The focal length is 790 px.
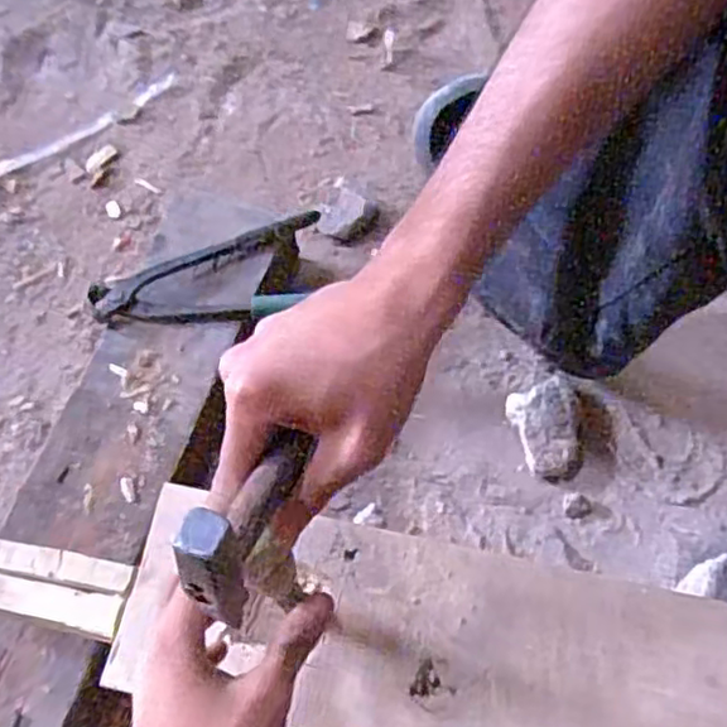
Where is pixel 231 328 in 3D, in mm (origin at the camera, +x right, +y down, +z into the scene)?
(-115, -30, 692)

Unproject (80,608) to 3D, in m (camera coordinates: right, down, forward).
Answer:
(-0.188, 0.163, 0.521)

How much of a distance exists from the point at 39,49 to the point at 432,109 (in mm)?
573

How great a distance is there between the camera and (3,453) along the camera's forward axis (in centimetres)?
72.6

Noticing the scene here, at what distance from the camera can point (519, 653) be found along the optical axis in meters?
0.518

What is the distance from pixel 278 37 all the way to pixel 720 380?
624 mm

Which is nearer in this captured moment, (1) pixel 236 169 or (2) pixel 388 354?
(2) pixel 388 354

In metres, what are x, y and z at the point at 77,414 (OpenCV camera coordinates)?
(-0.239, 0.043, 0.658)

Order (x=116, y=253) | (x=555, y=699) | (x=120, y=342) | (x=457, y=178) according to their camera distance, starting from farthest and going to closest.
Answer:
(x=116, y=253) > (x=120, y=342) > (x=555, y=699) > (x=457, y=178)

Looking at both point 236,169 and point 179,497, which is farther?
point 236,169

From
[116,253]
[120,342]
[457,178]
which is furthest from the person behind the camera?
[116,253]

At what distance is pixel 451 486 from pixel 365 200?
0.297m

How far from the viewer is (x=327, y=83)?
909 mm

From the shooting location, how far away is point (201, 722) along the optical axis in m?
0.332

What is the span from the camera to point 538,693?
50.9 centimetres

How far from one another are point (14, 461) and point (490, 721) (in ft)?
1.561

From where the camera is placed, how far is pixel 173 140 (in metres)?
0.878

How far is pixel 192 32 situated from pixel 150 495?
60.8cm

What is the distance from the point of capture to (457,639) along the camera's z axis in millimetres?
520

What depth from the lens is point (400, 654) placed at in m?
0.514

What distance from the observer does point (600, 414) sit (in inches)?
28.08

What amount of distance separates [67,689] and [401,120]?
639mm

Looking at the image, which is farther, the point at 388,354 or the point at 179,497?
the point at 179,497
